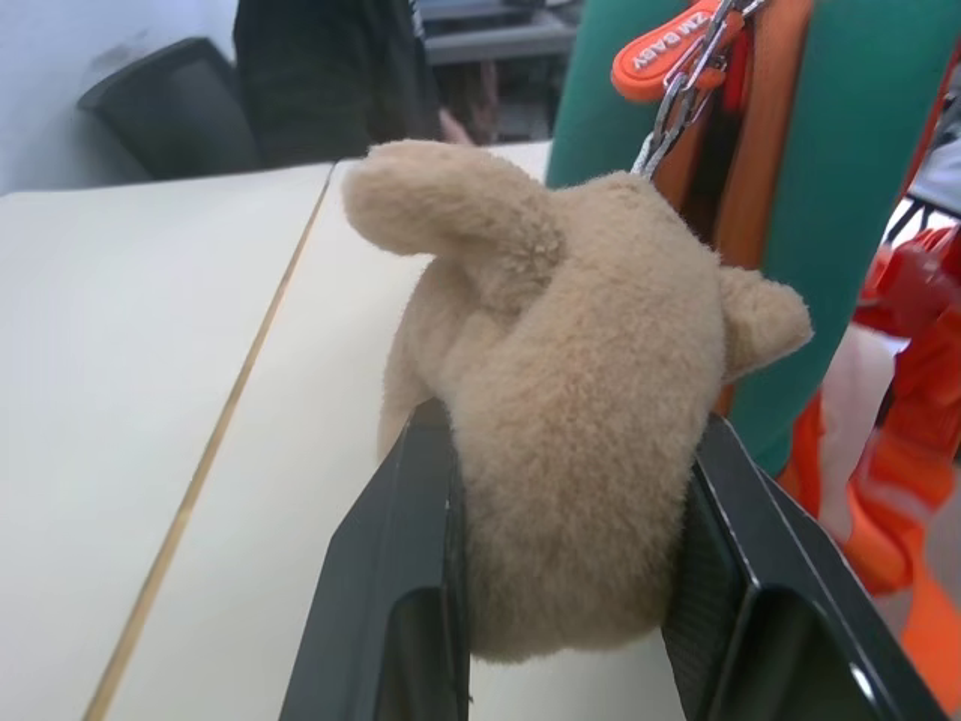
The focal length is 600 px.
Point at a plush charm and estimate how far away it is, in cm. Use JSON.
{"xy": [571, 436], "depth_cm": 6.7}
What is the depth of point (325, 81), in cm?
87.1
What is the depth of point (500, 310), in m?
0.080
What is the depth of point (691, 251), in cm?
8.4
